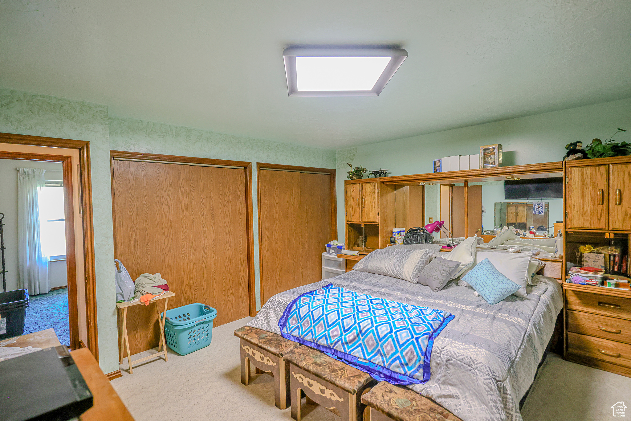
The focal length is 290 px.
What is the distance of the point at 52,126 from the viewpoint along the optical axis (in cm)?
227

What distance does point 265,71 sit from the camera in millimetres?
1902

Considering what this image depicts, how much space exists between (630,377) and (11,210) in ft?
25.1

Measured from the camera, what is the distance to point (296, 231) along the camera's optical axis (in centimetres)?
447

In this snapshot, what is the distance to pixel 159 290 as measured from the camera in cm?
286

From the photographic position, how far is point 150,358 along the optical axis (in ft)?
9.38

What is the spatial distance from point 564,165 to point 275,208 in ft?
10.7

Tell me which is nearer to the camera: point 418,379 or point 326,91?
point 418,379

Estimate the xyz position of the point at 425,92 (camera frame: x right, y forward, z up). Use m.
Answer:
(0.88, 2.33, 0.94)

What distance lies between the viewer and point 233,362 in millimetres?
2805

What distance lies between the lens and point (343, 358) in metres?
1.96

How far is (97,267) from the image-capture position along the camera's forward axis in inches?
98.3

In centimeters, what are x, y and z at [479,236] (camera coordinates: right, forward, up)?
(192, 342, -30)

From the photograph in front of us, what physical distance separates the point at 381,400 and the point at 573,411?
5.15 ft

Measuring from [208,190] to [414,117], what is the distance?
2.48 meters

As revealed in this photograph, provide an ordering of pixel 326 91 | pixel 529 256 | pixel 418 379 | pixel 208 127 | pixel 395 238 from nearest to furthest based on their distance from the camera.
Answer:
pixel 418 379 < pixel 326 91 < pixel 529 256 < pixel 208 127 < pixel 395 238

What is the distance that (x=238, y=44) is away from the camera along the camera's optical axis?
158cm

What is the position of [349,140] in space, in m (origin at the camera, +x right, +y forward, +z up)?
(0.49, 4.18, 1.00)

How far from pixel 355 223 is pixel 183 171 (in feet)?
8.15

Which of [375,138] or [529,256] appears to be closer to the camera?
[529,256]

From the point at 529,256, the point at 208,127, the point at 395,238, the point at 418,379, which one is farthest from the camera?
the point at 395,238

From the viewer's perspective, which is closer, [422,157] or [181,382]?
[181,382]

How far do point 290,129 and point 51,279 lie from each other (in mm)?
4999
